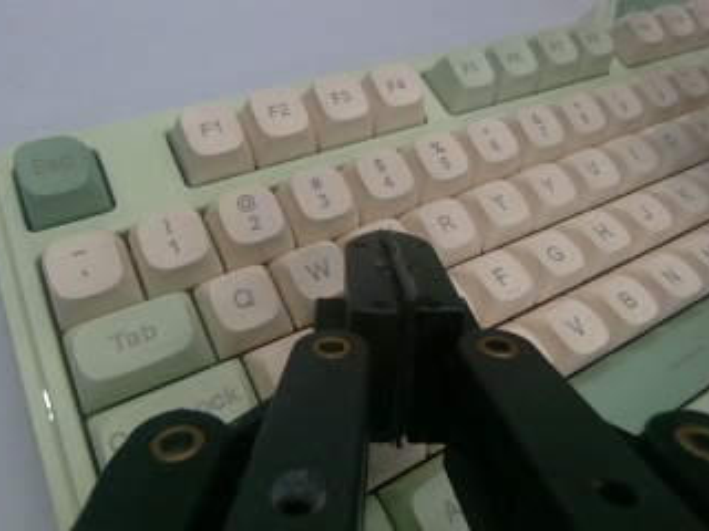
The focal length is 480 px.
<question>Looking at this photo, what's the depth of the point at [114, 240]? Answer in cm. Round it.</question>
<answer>10 cm.</answer>
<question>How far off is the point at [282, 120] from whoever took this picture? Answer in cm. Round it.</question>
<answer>13 cm.</answer>
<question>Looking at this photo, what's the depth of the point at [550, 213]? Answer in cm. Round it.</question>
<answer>14 cm.</answer>
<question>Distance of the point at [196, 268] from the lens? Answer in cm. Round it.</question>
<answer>11 cm.</answer>
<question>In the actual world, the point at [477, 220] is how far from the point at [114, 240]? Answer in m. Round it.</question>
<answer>0.09 m.</answer>
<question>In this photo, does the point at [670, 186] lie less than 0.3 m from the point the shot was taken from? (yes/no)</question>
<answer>Yes.</answer>
